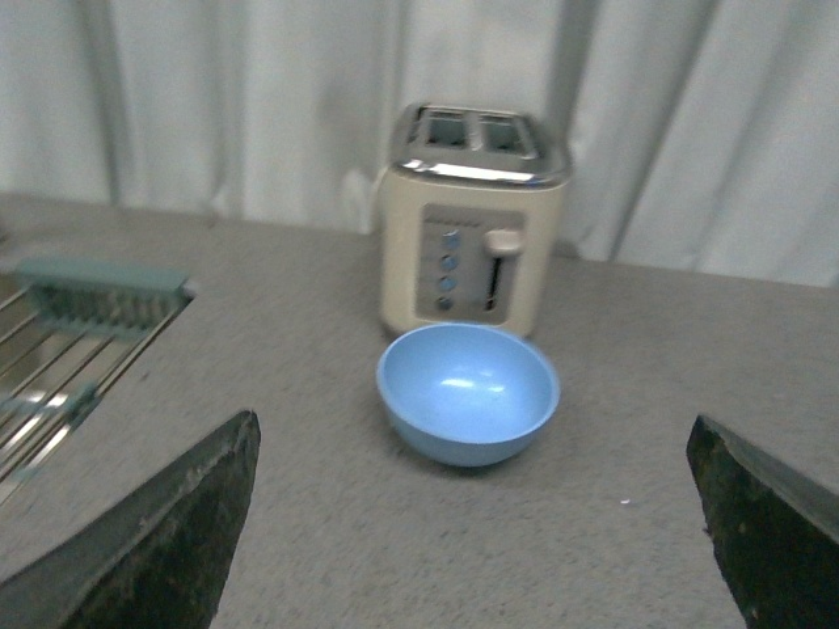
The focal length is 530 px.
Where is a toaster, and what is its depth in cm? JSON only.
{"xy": [473, 180], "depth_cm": 41.1}
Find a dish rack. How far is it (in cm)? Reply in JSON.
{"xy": [80, 320], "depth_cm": 62.3}
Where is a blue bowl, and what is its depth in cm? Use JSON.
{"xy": [469, 392], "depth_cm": 45.7}
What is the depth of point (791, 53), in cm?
55.1
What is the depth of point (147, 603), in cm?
6.8
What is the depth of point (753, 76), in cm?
55.5
